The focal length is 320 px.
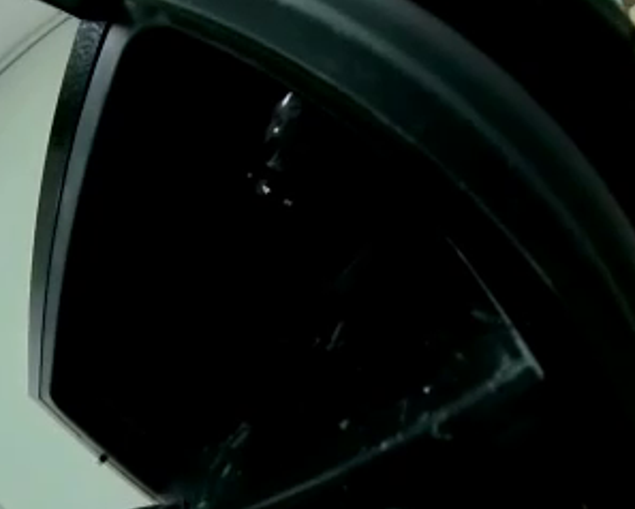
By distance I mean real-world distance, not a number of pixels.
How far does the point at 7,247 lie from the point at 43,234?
1.04m

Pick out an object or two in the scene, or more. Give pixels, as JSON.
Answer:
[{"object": "shelf", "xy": [407, 405]}]

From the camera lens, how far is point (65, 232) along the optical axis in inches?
5.77

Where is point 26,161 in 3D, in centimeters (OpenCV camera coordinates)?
(-99.7, -40.3, 88.0)

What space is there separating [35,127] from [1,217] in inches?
15.06

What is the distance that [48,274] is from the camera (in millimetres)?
160

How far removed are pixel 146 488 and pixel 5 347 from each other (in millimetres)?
925

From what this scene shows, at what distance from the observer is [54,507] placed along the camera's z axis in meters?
0.56

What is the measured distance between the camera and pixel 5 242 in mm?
772

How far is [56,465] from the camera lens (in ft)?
2.01

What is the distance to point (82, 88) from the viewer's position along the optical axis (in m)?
0.12

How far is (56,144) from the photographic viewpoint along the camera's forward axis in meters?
0.13

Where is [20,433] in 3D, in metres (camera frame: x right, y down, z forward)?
(-0.888, 0.506, 0.604)

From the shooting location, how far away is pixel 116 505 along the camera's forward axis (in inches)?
24.91
